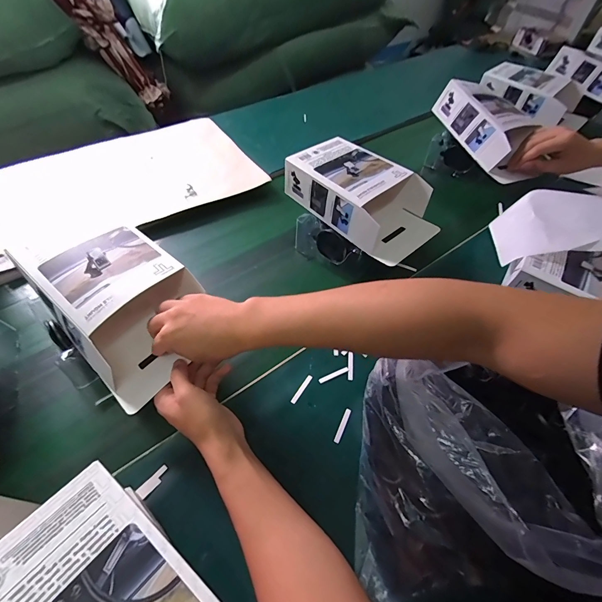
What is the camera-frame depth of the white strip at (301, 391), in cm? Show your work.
Edges: (311, 375), (291, 403)
True span across the line of sight ≈ 4.7 cm
Span in pixels = √((311 − 291)² + (403 − 375)²) = 34 px
Focal length ≈ 330 px
Distance = focal length × true span / span in pixels = 330 × 4.7 / 34 = 45.6 cm
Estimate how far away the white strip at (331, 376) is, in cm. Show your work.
Edges: (318, 382), (348, 369)
True span across the line of sight ≈ 4.5 cm
Span in pixels = √((348 − 318)² + (382 − 369)²) = 33 px
Distance = focal length × true span / span in pixels = 330 × 4.5 / 33 = 45.0 cm
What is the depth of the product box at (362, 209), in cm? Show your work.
Edges: (298, 151), (423, 244)
True span across the line of sight ≈ 26.6 cm
Span in pixels = √((423 − 298)² + (244 − 151)²) = 156 px
Distance = focal length × true span / span in pixels = 330 × 26.6 / 156 = 56.3 cm
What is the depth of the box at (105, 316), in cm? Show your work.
Edges: (19, 240), (145, 405)
True span across the line of sight ≈ 25.8 cm
Span in pixels = √((145 − 19)² + (405 − 240)²) = 208 px
Distance = focal length × true span / span in pixels = 330 × 25.8 / 208 = 40.9 cm
